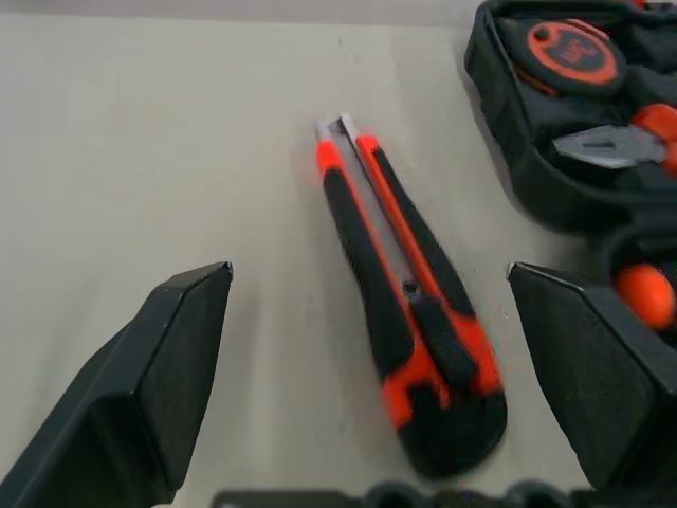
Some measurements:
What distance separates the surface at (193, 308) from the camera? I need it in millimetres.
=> Around 78 millimetres.
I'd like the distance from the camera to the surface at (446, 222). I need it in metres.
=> That's 0.171 metres.
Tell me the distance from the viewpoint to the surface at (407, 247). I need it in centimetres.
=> It's 15.4 centimetres away.
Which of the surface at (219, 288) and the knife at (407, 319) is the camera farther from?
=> The knife at (407, 319), it's more distant.
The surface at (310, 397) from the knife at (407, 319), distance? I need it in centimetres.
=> approx 4.0 centimetres
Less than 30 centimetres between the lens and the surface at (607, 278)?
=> yep
